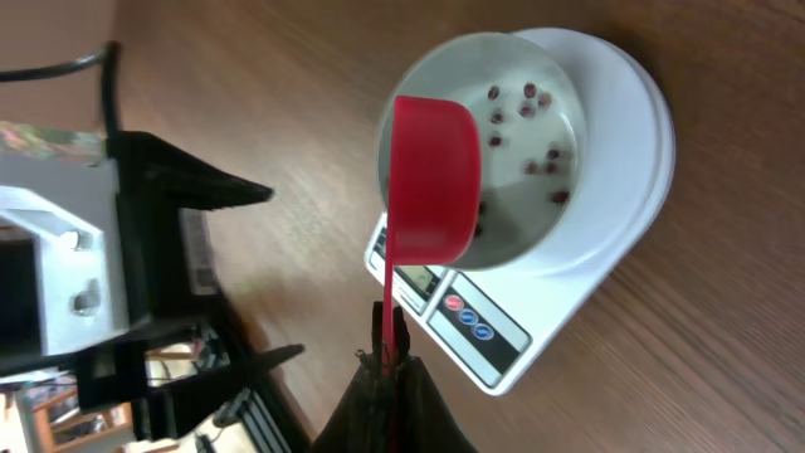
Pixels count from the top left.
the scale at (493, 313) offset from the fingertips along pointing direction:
15.2 cm.
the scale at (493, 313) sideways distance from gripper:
Right by 6.2 cm.
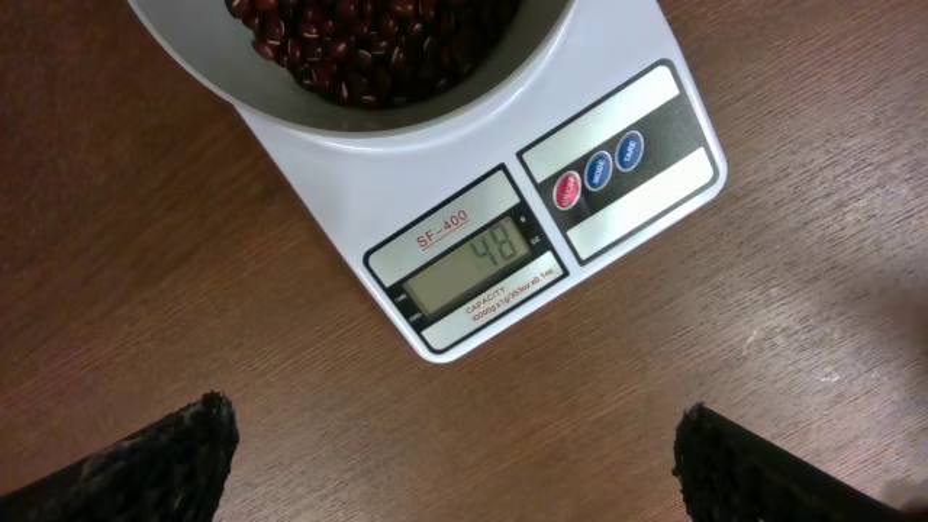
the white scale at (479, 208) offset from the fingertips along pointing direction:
10.8 cm.
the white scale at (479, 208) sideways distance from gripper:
Right by 0.6 cm.
